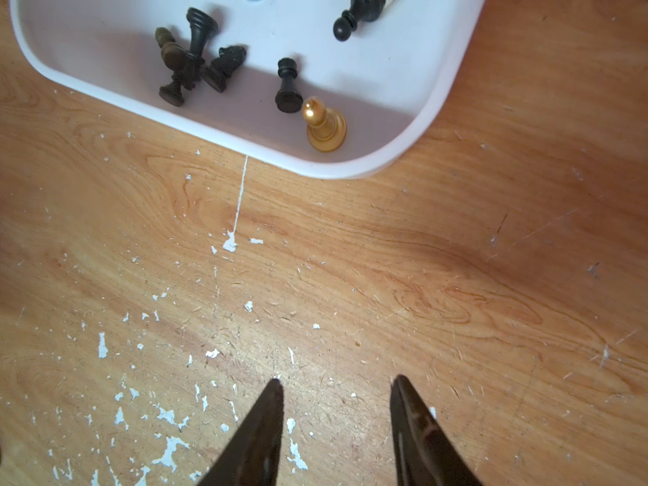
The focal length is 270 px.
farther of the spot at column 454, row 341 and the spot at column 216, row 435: the spot at column 216, row 435
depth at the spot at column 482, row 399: 158 mm
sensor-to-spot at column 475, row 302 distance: 158 mm
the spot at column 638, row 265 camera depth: 136 mm
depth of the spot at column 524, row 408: 152 mm
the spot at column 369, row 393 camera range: 176 mm
